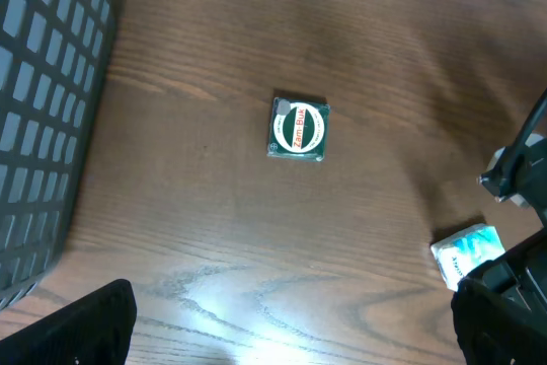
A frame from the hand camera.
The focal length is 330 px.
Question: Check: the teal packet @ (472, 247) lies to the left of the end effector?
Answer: no

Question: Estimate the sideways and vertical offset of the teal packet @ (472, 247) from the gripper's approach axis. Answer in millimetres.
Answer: Move the gripper 201 mm right and 151 mm down.

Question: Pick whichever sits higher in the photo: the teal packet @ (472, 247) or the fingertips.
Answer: The teal packet @ (472, 247) is higher in the photo.

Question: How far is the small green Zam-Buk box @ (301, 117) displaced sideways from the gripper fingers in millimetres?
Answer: It's 11 mm right.

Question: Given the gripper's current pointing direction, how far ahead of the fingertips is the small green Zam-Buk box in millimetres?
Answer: About 288 mm, forward only.

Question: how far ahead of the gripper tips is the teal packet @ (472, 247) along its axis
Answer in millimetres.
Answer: Approximately 224 mm.

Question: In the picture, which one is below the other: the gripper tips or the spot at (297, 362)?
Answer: The spot at (297, 362) appears below the gripper tips in the picture.

